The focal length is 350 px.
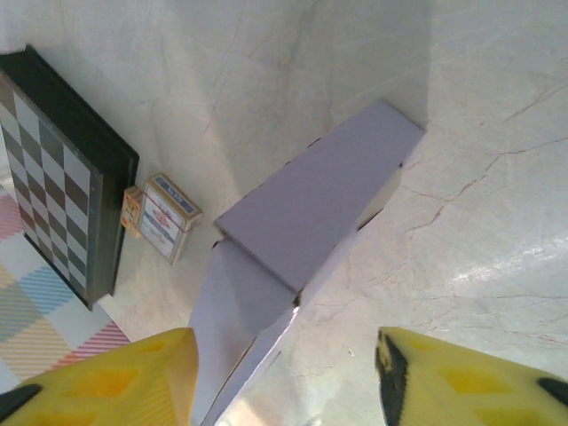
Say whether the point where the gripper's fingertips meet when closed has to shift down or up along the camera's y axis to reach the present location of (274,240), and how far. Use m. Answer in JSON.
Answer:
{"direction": "up", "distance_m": 0.027}

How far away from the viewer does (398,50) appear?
0.168 metres

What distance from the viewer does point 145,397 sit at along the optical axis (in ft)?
0.202

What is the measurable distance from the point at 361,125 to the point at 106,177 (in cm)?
26.5

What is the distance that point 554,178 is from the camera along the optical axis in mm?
156

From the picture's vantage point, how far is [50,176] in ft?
1.296

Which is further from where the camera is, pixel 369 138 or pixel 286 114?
pixel 286 114

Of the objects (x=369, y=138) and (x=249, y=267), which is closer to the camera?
(x=249, y=267)

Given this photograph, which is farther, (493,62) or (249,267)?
(493,62)

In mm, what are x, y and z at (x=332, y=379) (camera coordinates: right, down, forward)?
(50, 159, 334)

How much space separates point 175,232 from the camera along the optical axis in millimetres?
336

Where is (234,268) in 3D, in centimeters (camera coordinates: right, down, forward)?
(-1.4, 1.6, 10.4)

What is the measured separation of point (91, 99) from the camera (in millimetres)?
347

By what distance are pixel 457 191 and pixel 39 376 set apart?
0.188 m

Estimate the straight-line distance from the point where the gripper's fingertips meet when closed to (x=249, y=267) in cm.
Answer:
2.5

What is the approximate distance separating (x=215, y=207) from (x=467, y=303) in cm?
20.9

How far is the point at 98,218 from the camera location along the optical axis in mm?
376

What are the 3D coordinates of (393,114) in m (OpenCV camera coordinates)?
(0.057, -0.051, 0.176)

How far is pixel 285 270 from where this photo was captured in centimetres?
10.2

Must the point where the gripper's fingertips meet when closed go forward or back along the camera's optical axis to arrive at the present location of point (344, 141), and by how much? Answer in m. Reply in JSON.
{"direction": "forward", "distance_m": 0.055}

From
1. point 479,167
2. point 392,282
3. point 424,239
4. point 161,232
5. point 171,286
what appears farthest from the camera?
point 171,286

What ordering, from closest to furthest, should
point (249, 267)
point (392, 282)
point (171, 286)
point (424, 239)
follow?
1. point (249, 267)
2. point (424, 239)
3. point (392, 282)
4. point (171, 286)

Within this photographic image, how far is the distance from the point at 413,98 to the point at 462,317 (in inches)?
5.49

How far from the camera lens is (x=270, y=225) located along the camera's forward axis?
11.0cm

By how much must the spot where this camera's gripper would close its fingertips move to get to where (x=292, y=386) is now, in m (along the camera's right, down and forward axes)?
(0.012, 0.156, 0.293)
